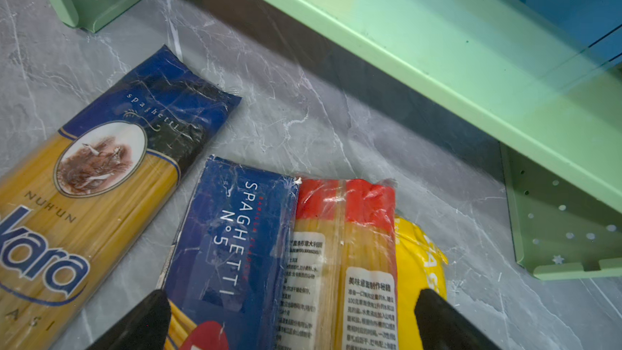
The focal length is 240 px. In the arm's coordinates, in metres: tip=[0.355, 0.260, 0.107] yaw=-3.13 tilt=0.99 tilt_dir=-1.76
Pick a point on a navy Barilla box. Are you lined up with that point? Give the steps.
Navy Barilla box: at (228, 233)
Spot straight below the gripper: (264, 301)
Offset right in the image ≈ -0.026 m
Offset up in the image ≈ 0.034 m
Image right, in the arm's axes = (cos(yaw), sin(yaw)) = (cos(-3.13), sin(-3.13)) = (-1.000, -0.012)
Image up, in the arm's axes = (-sin(yaw), cos(yaw)) = (0.012, -1.000)
Move = offset right × image right + offset up × image up = -0.026 × (-1.000, -0.012) + 0.034 × (0.012, -1.000) = (0.026, -0.034) m
Goal = tip + move = (0.355, 0.260) + (0.026, -0.034) = (0.381, 0.226) m
Length of the move = √(0.026² + (-0.034)²) = 0.043 m
Lined up (within 0.02 m)? 0.043 ≥ 0.02, so no
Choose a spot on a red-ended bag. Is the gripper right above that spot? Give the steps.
Red-ended bag: at (344, 253)
Spot straight below the gripper: (264, 301)
Offset right in the image ≈ 0.053 m
Offset up in the image ≈ 0.026 m
Image right, in the arm's axes = (cos(yaw), sin(yaw)) = (cos(-3.13), sin(-3.13)) = (-1.000, -0.012)
Image up, in the arm's axes = (-sin(yaw), cos(yaw)) = (0.012, -1.000)
Move = offset right × image right + offset up × image up = 0.053 × (-1.000, -0.012) + 0.026 × (0.012, -1.000) = (-0.053, -0.027) m
Goal = tip + move = (0.355, 0.260) + (-0.053, -0.027) = (0.302, 0.233) m
Length of the move = √((-0.053)² + (-0.027)²) = 0.059 m
Lined up (within 0.02 m)? 0.059 ≥ 0.02, so no
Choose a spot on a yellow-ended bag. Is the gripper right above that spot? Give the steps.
Yellow-ended bag: at (419, 253)
Spot straight below the gripper: (264, 301)
Offset right in the image ≈ 0.129 m
Offset up in the image ≈ 0.032 m
Image right, in the arm's axes = (cos(yaw), sin(yaw)) = (cos(-3.13), sin(-3.13)) = (-1.000, -0.012)
Image up, in the arm's axes = (-sin(yaw), cos(yaw)) = (0.012, -1.000)
Move = offset right × image right + offset up × image up = 0.129 × (-1.000, -0.012) + 0.032 × (0.012, -1.000) = (-0.129, -0.034) m
Goal = tip + move = (0.355, 0.260) + (-0.129, -0.034) = (0.226, 0.226) m
Length of the move = √((-0.129)² + (-0.034)²) = 0.133 m
Lined up (within 0.02 m)? 0.133 ≥ 0.02, so no
